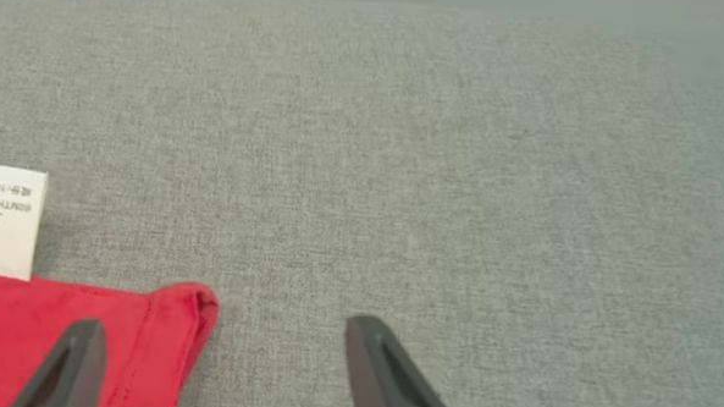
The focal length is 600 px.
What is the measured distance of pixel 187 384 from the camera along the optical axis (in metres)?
0.157

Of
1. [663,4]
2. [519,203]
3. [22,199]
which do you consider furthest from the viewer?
[663,4]

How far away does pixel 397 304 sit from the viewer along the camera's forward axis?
191mm

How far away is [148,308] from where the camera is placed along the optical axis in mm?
165

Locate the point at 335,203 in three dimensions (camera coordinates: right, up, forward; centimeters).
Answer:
(-0.9, 0.0, 21.4)

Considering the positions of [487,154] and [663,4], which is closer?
[487,154]

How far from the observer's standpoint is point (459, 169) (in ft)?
0.785

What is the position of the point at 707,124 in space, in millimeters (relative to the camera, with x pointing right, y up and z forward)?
(138, 31, 294)

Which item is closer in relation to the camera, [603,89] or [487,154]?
[487,154]

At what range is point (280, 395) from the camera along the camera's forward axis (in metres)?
0.162

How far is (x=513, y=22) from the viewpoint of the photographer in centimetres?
32.8

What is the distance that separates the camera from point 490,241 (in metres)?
0.218

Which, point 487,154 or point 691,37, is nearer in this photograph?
point 487,154

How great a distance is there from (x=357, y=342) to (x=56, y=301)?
0.105 meters

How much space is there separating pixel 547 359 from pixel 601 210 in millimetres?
71

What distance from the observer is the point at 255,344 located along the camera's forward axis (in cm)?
17.0

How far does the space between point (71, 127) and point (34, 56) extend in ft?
0.177

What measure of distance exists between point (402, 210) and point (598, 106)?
0.113 meters

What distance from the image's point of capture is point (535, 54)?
0.310 m

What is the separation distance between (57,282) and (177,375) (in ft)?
0.164

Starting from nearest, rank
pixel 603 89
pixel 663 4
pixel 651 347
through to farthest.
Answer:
pixel 651 347
pixel 603 89
pixel 663 4

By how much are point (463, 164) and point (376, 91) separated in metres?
0.050

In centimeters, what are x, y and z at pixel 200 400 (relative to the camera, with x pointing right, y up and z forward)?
(-4.2, -5.3, 15.5)
